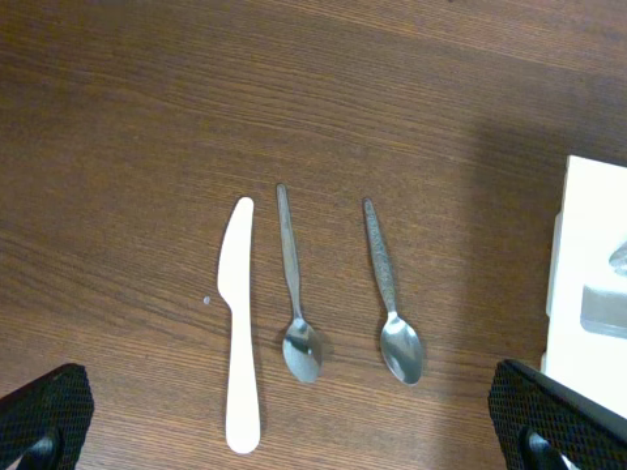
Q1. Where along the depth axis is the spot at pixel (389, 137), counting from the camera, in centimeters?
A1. In camera coordinates, the spot at pixel (389, 137) has a depth of 33.3 centimeters.

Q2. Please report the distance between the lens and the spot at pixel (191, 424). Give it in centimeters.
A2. The image puts the spot at pixel (191, 424) at a depth of 28.0 centimeters.

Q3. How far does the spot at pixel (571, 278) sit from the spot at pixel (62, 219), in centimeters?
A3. A straight line from the spot at pixel (62, 219) to the spot at pixel (571, 278) would be 34.6 centimeters long.

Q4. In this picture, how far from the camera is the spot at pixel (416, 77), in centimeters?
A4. From the lens, the spot at pixel (416, 77) is about 34.5 centimeters away.

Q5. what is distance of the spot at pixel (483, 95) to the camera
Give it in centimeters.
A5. In this image, the depth of the spot at pixel (483, 95) is roughly 34.7 centimeters.

